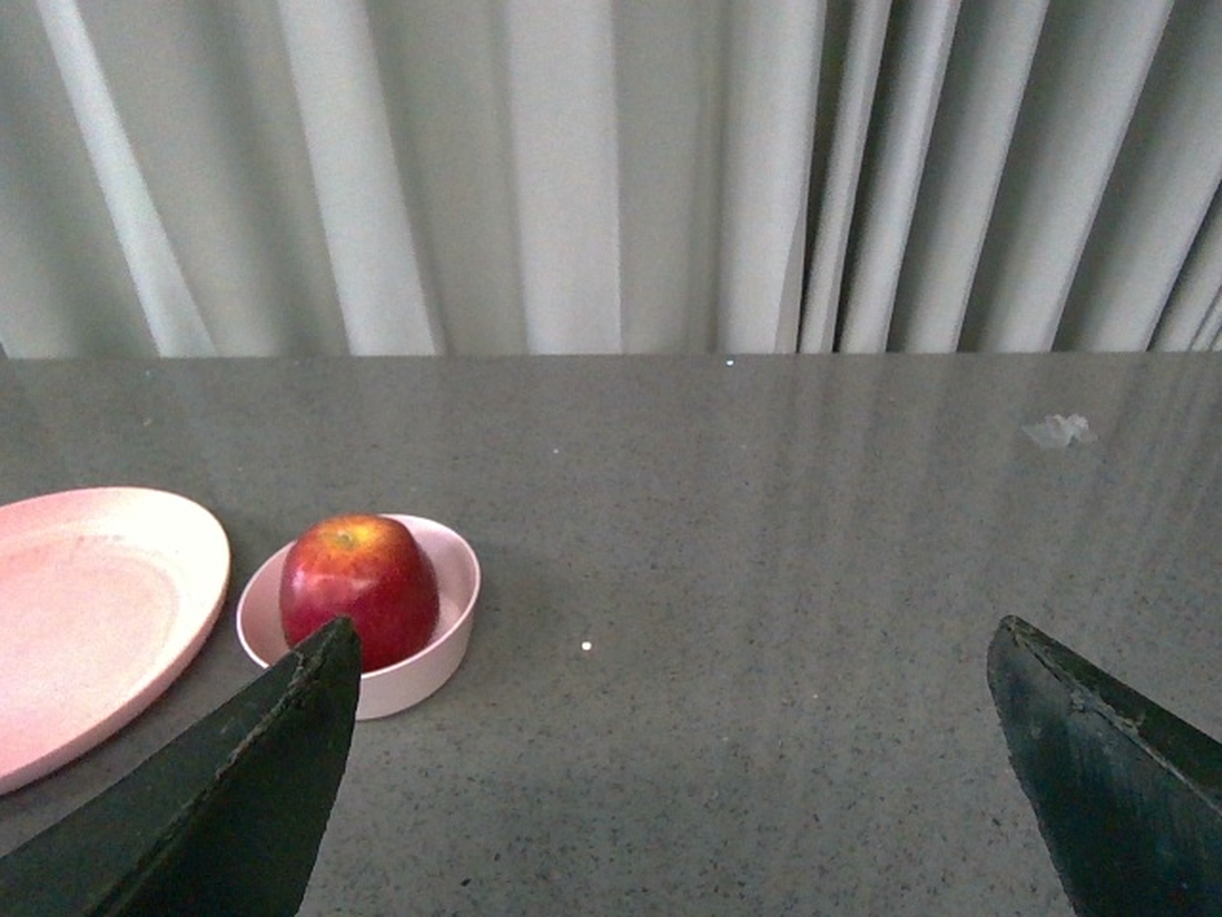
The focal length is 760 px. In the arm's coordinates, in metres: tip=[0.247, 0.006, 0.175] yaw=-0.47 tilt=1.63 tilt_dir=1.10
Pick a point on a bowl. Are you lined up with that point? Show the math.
Bowl: pixel (392, 688)
Going straight down, the gripper lands: below the picture
Offset right in the picture: about -0.119 m
Offset up in the picture: about 0.196 m
Picture right, in the arm's axes = (cos(yaw), sin(yaw)) = (cos(-0.47), sin(-0.47)) = (0.892, -0.453)
Picture up, in the arm's axes = (-sin(yaw), cos(yaw)) = (0.453, 0.892)
Move = offset right * picture right + offset up * picture up = -0.119 * (0.892, -0.453) + 0.196 * (0.453, 0.892) = (-0.017, 0.229) m
Target = tip + move = (0.247, 0.006) + (-0.017, 0.229) = (0.230, 0.235) m
Distance to move = sqrt((-0.017)^2 + 0.229^2) = 0.230 m
Lined up (within 0.02 m)? 0.230 >= 0.02, so no
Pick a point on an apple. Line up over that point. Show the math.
Apple: pixel (358, 568)
Going straight down, the gripper lands: below the picture
Offset right in the picture: about -0.132 m
Offset up in the picture: about 0.220 m
Picture right, in the arm's axes = (cos(yaw), sin(yaw)) = (cos(-0.47), sin(-0.47)) = (0.892, -0.453)
Picture up, in the arm's axes = (-sin(yaw), cos(yaw)) = (0.453, 0.892)
Move = offset right * picture right + offset up * picture up = -0.132 * (0.892, -0.453) + 0.220 * (0.453, 0.892) = (-0.018, 0.256) m
Target = tip + move = (0.247, 0.006) + (-0.018, 0.256) = (0.229, 0.262) m
Distance to move = sqrt((-0.018)^2 + 0.256^2) = 0.257 m
Lined up before moving (within 0.02 m)? 0.257 >= 0.02, so no
